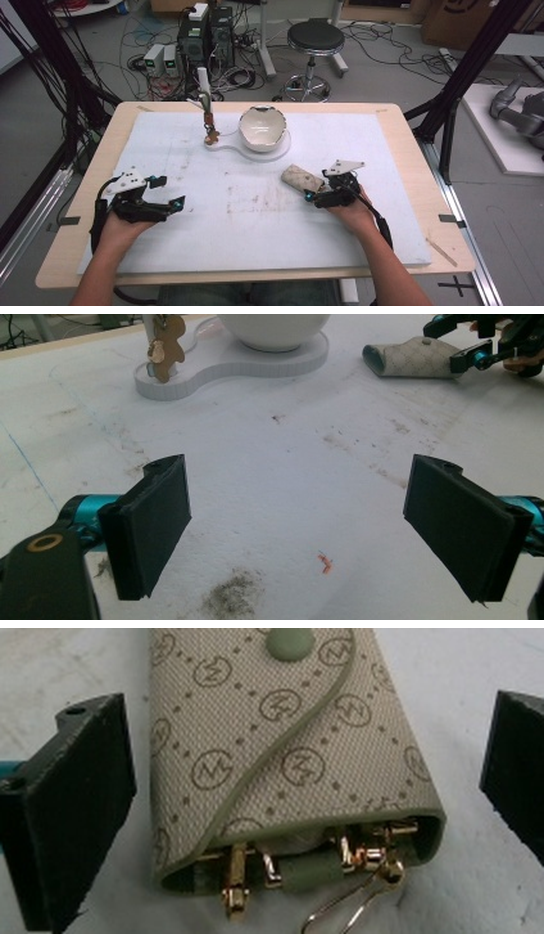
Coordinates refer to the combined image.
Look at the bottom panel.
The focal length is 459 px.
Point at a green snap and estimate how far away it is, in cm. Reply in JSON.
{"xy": [290, 645], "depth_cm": 9.5}
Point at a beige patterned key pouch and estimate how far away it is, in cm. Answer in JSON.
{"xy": [290, 726], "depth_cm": 8.7}
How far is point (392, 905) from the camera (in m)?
0.103
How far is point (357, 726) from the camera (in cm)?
9.5
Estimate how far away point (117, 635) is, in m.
0.137
